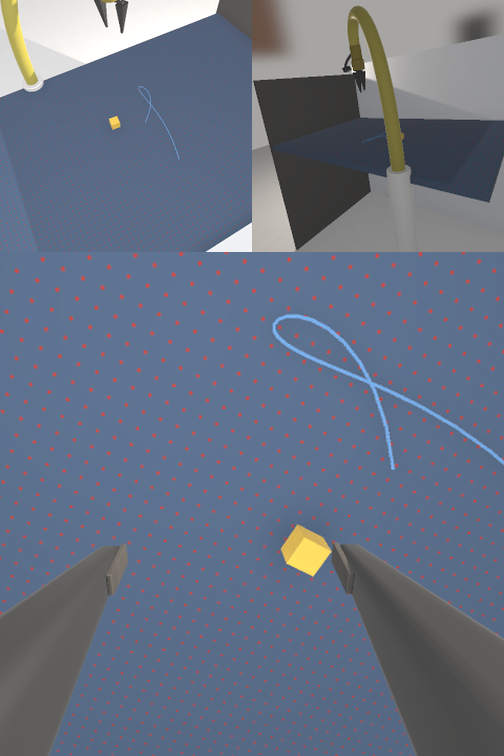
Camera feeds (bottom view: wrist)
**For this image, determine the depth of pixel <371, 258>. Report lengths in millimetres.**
372 millimeters.

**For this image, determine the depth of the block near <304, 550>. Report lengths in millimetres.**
433 millimeters.

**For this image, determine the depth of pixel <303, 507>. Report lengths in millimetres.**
452 millimeters.

